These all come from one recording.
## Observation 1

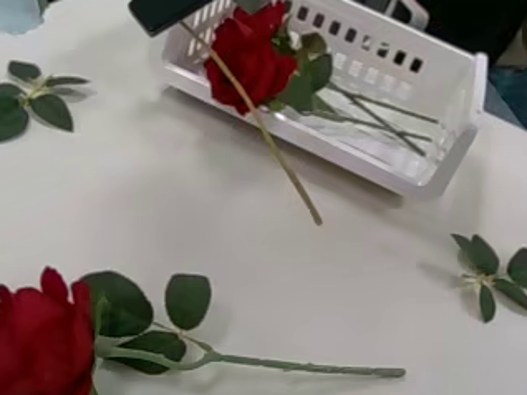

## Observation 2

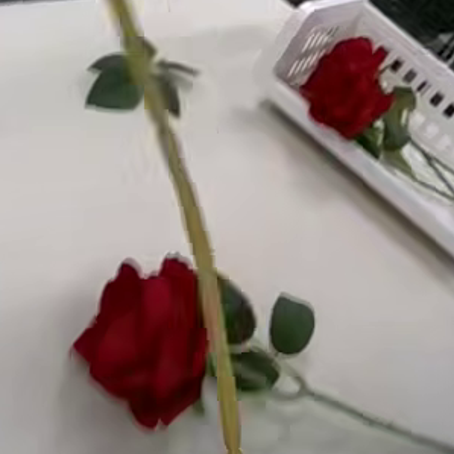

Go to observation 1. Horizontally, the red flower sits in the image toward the left.
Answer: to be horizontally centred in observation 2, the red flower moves right.
